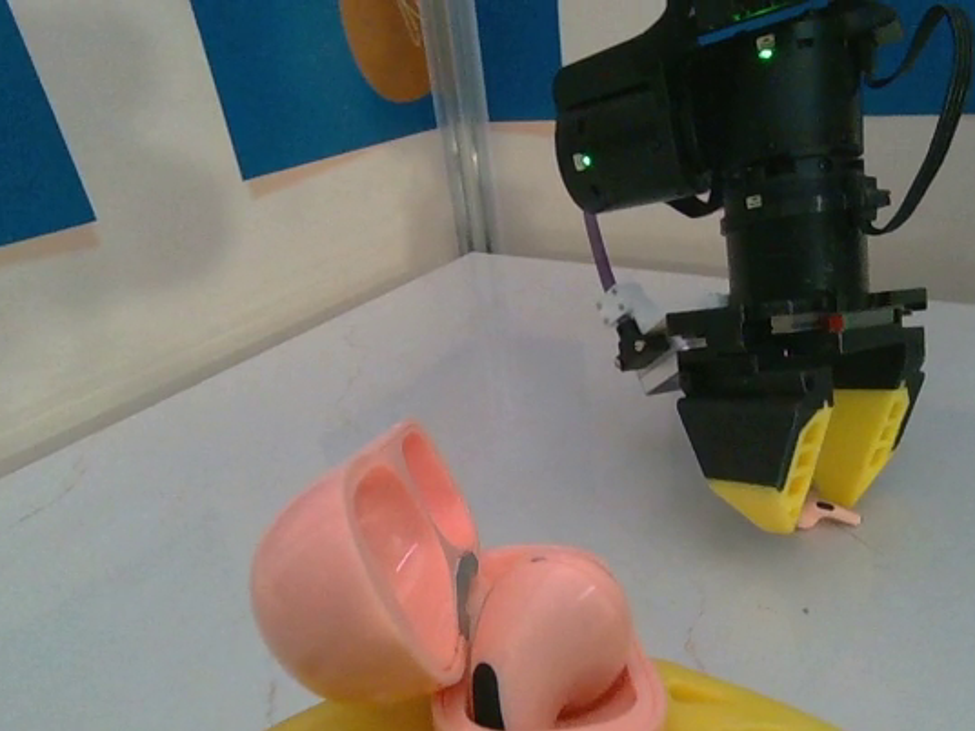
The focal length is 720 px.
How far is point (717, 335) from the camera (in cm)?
28.5
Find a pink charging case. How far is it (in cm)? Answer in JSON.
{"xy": [357, 600], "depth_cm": 6.1}
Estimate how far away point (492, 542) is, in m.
0.351
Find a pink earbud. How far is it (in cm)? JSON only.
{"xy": [550, 622], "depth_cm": 7.0}
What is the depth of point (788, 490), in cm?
28.6
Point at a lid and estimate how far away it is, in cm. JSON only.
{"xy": [364, 564], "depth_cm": 6.1}
